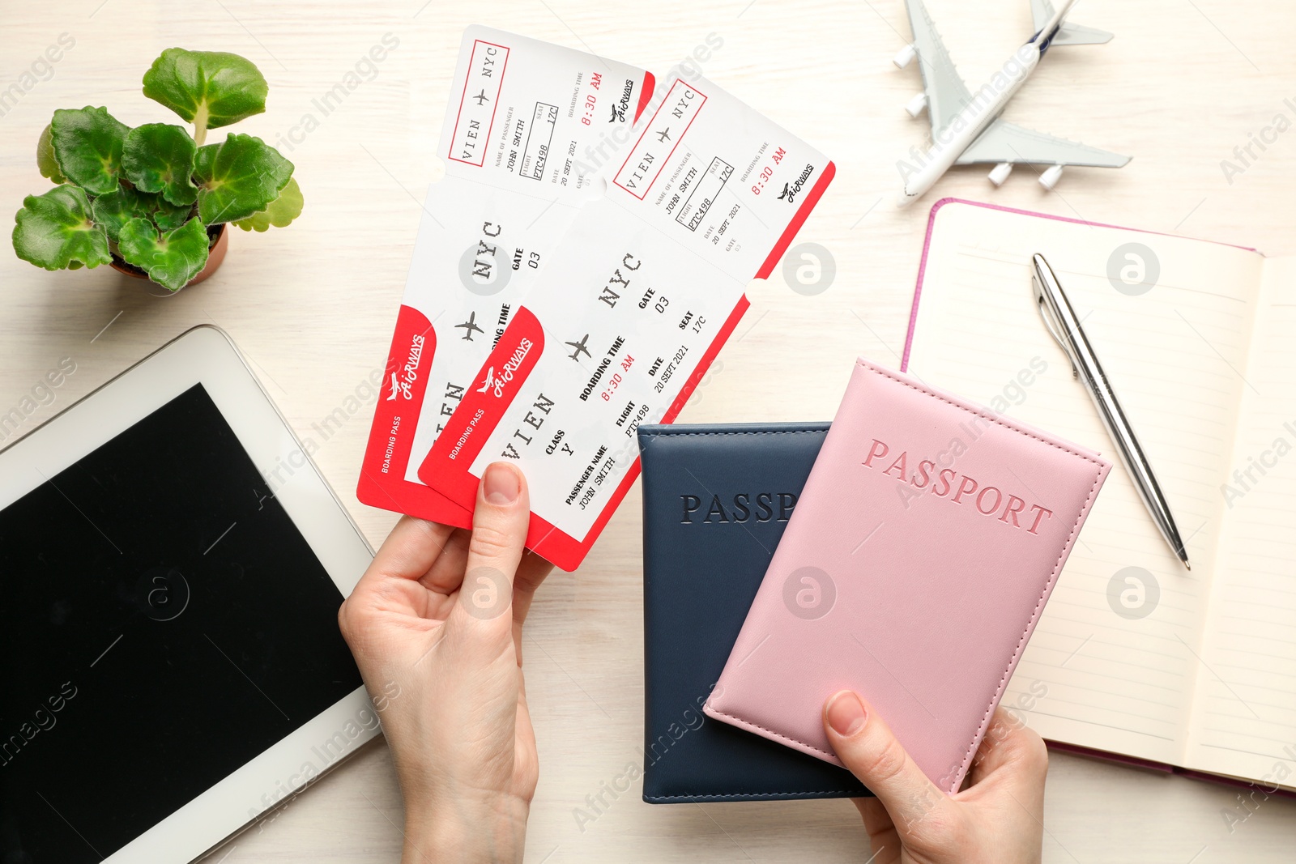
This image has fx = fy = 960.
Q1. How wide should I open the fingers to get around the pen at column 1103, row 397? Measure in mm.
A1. 8 mm.

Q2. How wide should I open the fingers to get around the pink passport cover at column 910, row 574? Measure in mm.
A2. 95 mm.

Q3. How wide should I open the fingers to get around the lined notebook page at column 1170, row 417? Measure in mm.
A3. 155 mm.

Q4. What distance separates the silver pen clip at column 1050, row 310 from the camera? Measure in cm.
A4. 39 cm.

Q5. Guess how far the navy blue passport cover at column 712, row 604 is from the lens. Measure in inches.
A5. 14 in.

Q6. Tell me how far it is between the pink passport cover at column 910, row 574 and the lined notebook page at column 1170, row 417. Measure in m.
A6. 0.14 m.

